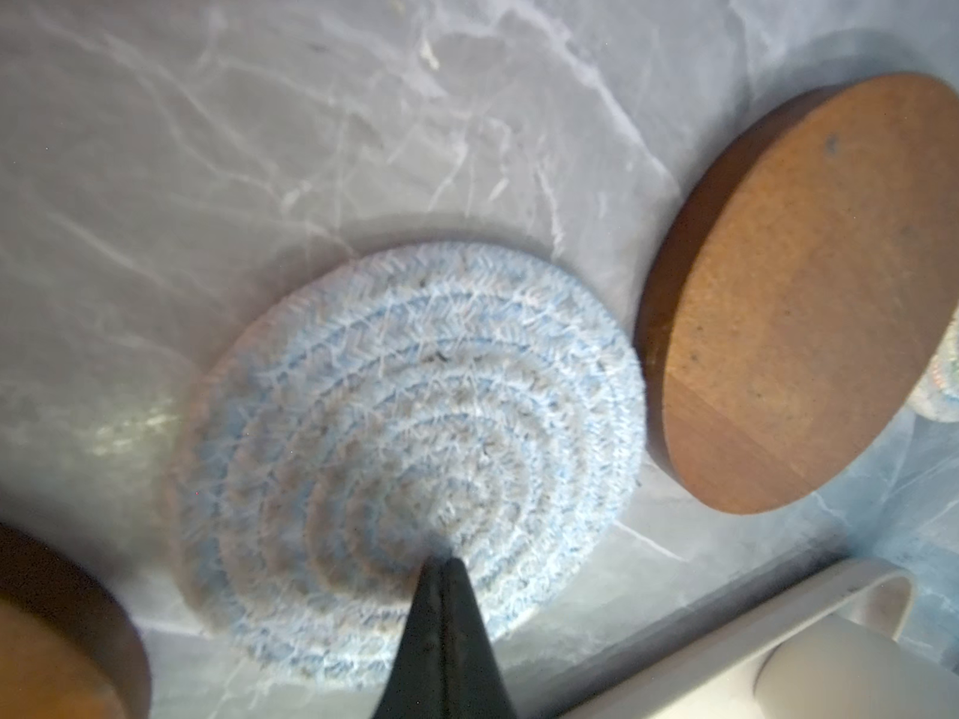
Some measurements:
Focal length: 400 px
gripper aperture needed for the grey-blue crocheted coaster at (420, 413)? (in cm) 10.1
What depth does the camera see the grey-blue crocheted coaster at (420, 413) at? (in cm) 8.2
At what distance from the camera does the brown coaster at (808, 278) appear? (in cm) 9.6
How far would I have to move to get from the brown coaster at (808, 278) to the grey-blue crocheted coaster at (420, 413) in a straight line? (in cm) 9.7
